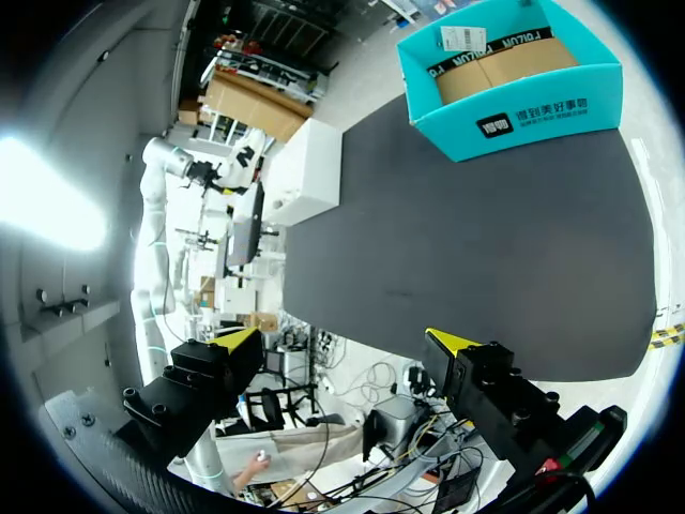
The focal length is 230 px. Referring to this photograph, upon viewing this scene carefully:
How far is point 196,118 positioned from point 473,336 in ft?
18.27

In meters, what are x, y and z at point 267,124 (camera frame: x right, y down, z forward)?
(-1.309, -2.163, 3.245)

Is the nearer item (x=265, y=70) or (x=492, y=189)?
(x=492, y=189)

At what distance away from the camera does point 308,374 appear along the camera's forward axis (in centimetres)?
201.9

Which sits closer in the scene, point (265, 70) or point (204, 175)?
point (204, 175)

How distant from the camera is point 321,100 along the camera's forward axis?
116.54 inches

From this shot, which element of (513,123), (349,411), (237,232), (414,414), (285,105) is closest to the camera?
(513,123)

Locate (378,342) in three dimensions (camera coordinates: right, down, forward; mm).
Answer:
(82, 218, 518)

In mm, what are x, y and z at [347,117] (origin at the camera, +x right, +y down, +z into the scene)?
(33, -1554, 2279)

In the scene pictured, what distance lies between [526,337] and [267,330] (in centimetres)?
301.6

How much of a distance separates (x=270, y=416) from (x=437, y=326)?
7.964ft

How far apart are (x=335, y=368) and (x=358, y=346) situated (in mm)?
394

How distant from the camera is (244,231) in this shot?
6.214 ft

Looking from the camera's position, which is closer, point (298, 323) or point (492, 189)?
point (492, 189)

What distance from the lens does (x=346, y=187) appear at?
0.71 meters

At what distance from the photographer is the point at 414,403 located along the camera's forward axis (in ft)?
3.30

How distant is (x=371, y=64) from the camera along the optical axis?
204.3 centimetres

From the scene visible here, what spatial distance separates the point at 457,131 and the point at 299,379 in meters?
2.28

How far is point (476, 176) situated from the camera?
1.203 ft

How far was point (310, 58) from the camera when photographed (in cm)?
301.8

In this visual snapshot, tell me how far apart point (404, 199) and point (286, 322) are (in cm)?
231.3

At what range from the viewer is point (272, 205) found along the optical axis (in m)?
0.92

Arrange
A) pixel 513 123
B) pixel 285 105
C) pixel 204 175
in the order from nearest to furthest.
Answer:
1. pixel 513 123
2. pixel 204 175
3. pixel 285 105
